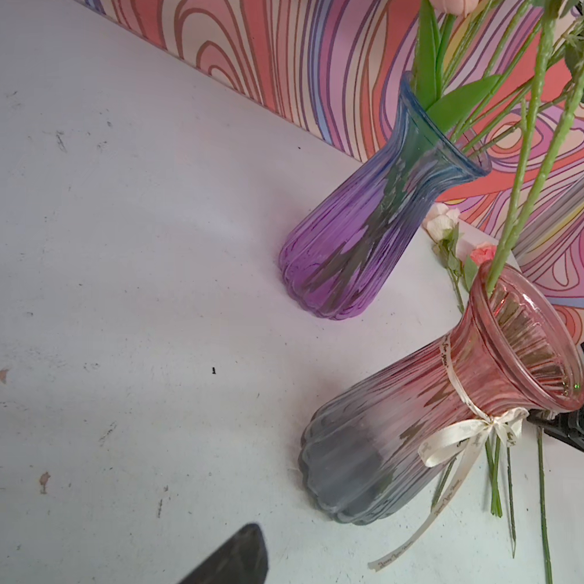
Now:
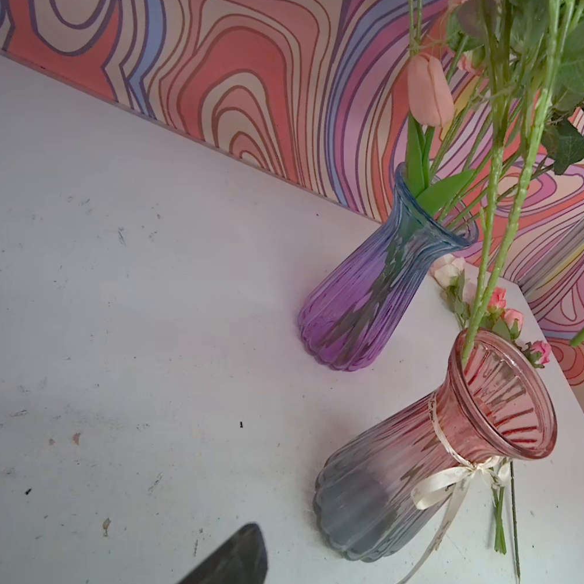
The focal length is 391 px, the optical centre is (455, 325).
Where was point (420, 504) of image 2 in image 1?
[428, 461]
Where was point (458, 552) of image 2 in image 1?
[454, 516]
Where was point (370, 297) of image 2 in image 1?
[364, 234]
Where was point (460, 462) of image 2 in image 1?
[475, 414]
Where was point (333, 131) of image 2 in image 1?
[318, 52]
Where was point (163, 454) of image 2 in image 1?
[118, 400]
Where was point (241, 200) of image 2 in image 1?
[211, 120]
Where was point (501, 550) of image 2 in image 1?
[497, 513]
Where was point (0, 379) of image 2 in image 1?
out of view
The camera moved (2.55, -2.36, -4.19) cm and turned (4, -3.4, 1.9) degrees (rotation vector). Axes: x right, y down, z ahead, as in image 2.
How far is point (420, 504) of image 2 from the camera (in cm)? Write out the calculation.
Same point in image 1: (428, 461)
Lens distortion: small, but non-square pixels can throw off triangulation
Depth by eye ~ 27.7 cm
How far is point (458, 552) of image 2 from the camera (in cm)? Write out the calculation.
Same point in image 1: (454, 516)
Lens distortion: small, but non-square pixels can throw off triangulation
Depth by eye ~ 43.1 cm
